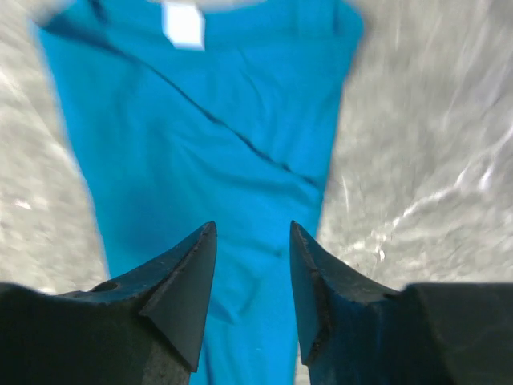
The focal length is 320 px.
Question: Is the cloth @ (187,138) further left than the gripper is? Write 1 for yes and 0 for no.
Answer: 1

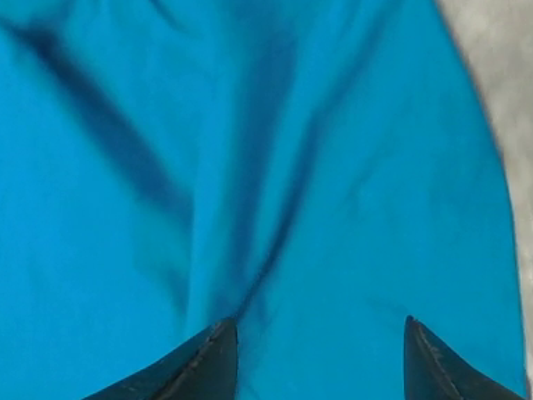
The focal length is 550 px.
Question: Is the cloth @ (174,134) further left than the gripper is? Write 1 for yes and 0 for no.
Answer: 1

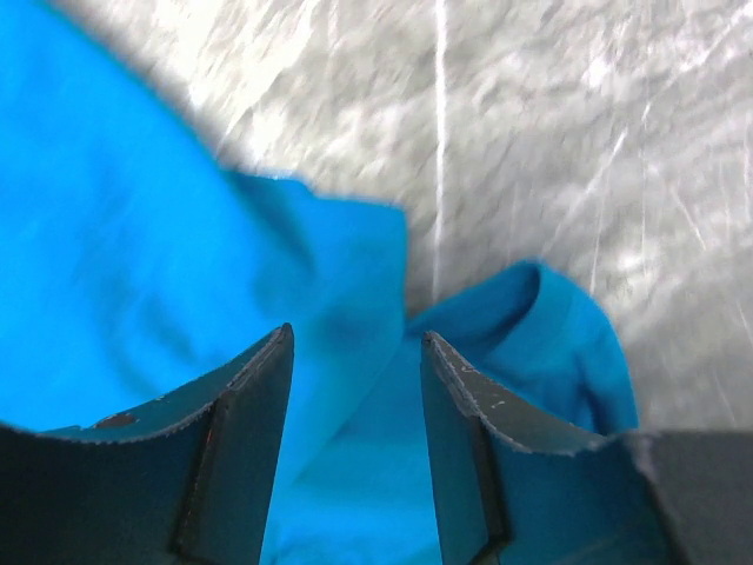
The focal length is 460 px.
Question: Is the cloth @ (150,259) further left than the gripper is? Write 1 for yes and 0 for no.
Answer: 1

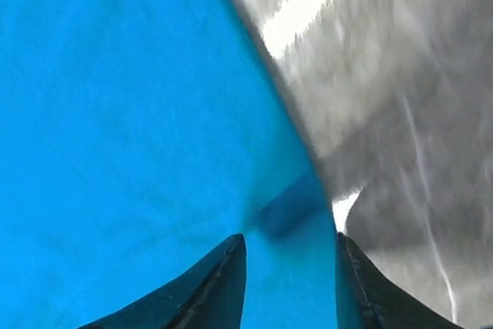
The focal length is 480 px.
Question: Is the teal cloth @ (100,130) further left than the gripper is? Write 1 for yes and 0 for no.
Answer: 1

